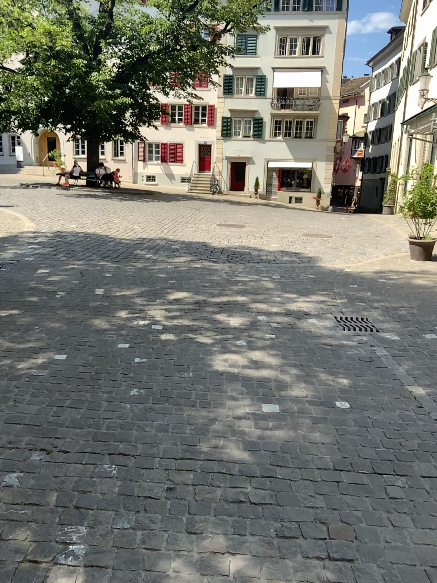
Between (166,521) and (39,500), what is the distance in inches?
21.7

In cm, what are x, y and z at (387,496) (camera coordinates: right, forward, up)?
(78, 226, -94)

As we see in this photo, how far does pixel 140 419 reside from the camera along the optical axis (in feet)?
9.24

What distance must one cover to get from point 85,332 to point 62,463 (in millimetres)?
1987

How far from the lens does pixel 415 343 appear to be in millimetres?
4467

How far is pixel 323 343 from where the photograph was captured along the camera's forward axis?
4.39 meters

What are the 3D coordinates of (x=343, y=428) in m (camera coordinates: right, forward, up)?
(0.73, 2.86, -0.80)

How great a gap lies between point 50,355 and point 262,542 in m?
2.31

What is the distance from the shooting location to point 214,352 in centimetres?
400

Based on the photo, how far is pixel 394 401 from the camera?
3.28 metres

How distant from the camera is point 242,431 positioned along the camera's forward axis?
2764 mm

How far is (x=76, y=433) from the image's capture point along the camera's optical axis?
2.62m

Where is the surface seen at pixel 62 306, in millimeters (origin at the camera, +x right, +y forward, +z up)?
(-1549, 4893, -153)

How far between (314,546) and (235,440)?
0.82 m

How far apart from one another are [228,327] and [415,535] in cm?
284

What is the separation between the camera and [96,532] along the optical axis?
75.4 inches

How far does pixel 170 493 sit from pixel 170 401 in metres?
0.93

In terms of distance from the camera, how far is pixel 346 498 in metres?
2.22
